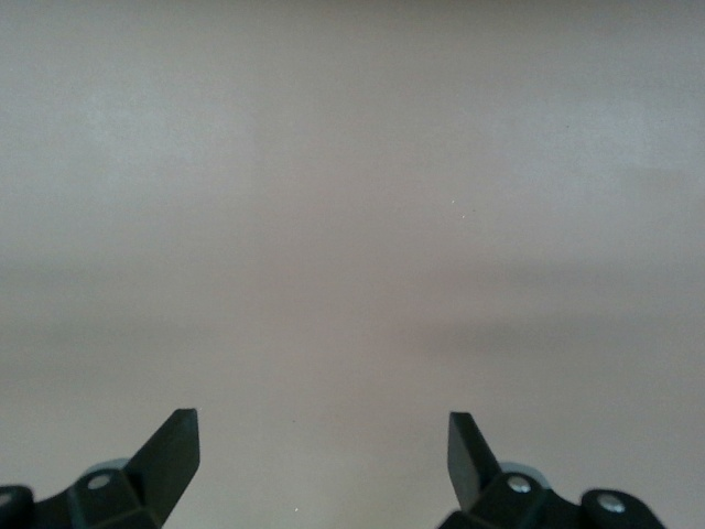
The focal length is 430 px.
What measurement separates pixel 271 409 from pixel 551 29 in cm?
59.4

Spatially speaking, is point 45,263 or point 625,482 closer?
point 45,263

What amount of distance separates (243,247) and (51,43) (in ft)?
1.056

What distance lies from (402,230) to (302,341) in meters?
0.196

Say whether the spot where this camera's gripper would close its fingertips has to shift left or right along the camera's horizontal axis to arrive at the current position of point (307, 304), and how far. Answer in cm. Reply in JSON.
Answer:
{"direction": "left", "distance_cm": 5.1}

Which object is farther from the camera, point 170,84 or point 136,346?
point 136,346

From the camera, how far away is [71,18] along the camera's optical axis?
0.488 meters

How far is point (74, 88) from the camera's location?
50.3cm

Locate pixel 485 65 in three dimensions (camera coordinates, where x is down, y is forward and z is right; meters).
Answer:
(-0.238, 0.502, 0.154)

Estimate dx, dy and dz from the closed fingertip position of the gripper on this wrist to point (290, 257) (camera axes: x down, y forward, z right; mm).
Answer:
(-71, 381, -72)

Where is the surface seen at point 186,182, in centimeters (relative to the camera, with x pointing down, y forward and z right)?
(-10.4, 52.5, -20.8)

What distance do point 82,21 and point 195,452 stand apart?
0.551 meters

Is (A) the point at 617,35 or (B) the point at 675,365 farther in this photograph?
(B) the point at 675,365

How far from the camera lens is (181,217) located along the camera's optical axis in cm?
53.4

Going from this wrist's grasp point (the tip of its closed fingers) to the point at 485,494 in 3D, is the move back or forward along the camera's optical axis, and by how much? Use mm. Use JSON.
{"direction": "back", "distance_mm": 60}

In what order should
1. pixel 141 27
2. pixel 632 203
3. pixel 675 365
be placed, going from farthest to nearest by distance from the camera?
pixel 675 365, pixel 632 203, pixel 141 27

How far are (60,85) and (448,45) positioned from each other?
46.3 centimetres

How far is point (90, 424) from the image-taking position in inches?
23.15

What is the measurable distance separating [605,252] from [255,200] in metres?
0.452

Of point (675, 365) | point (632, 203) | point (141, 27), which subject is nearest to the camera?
point (141, 27)

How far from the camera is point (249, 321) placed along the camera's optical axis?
56.1 cm

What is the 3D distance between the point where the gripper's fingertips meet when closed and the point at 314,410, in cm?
44.6

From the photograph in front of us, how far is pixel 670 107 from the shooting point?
51.2cm

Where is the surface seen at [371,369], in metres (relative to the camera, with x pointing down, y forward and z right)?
(0.139, 0.574, 0.022)

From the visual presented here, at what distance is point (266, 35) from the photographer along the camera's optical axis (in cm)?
49.4

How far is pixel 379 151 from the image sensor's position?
1.706ft

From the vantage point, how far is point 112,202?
529 mm
